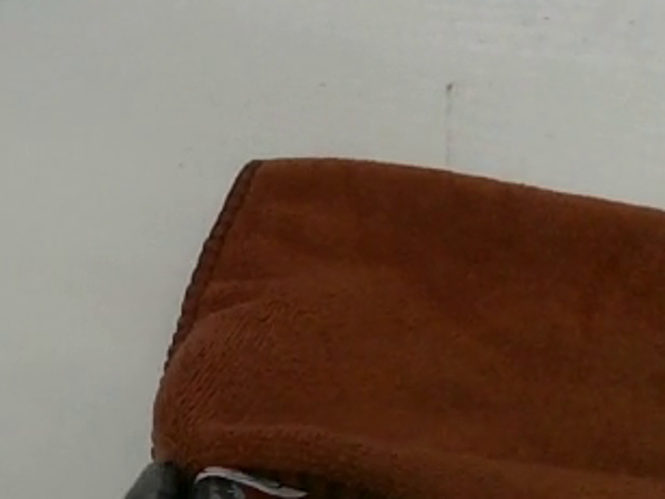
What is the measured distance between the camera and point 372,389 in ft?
0.663

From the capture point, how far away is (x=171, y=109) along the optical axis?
0.264 meters

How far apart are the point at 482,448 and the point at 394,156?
0.085m

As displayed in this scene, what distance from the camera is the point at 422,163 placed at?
237mm

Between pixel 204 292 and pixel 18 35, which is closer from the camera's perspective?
pixel 204 292

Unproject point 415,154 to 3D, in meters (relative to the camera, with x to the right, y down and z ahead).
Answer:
(0.022, -0.026, 0.239)

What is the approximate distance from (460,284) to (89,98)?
13.8cm

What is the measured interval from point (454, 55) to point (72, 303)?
133 mm

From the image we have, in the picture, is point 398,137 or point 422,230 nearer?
point 422,230

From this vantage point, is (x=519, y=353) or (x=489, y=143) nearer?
(x=519, y=353)

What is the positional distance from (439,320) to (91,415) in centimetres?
10.6

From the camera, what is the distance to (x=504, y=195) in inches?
8.54

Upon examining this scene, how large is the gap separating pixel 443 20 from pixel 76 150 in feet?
0.391

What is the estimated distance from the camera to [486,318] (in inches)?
8.35

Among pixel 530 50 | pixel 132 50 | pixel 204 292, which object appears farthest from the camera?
pixel 132 50

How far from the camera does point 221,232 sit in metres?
0.223

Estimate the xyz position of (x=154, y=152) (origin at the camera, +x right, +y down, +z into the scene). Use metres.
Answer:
(-0.055, -0.030, 0.261)

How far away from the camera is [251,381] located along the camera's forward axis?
196 mm

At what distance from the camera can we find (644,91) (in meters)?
0.228

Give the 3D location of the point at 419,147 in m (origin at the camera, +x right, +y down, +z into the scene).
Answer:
(0.023, -0.027, 0.239)

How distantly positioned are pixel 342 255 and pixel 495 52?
72 mm

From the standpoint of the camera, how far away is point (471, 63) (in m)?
0.243

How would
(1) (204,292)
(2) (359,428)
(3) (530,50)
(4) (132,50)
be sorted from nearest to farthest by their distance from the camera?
(2) (359,428)
(1) (204,292)
(3) (530,50)
(4) (132,50)
